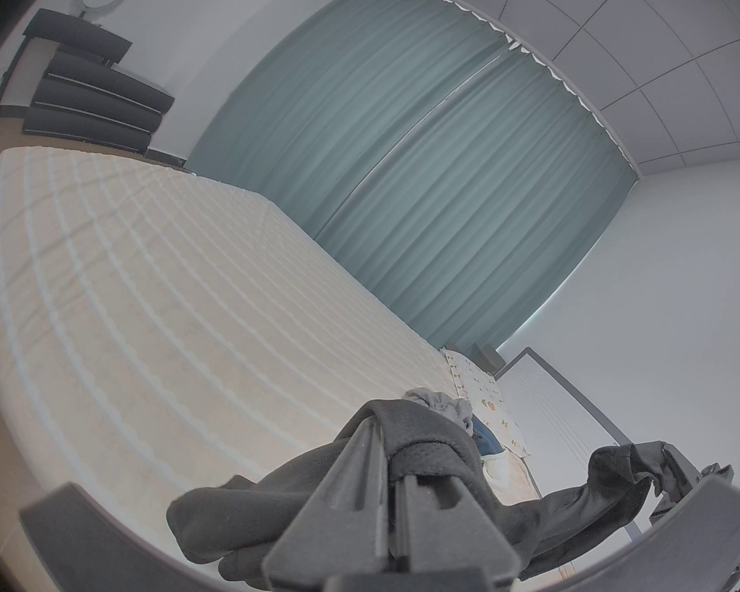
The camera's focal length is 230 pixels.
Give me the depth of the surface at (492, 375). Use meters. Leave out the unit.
1.48

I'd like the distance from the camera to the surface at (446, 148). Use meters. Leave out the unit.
1.49

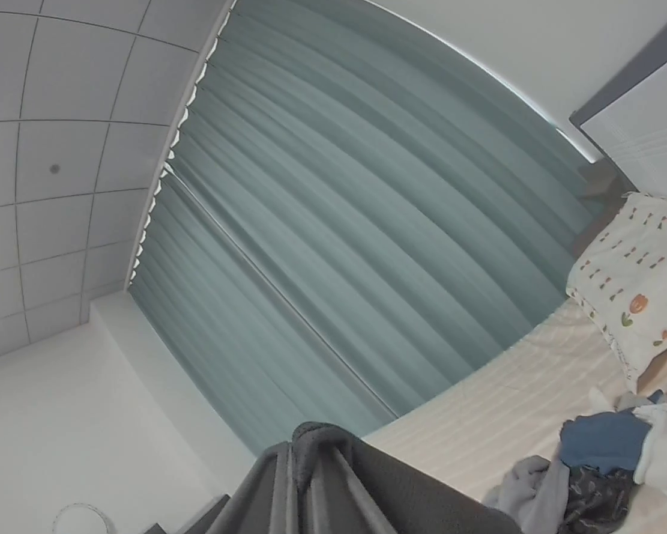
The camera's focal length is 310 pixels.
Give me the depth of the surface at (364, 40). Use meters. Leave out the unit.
1.47

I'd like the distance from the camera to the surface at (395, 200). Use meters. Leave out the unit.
1.61

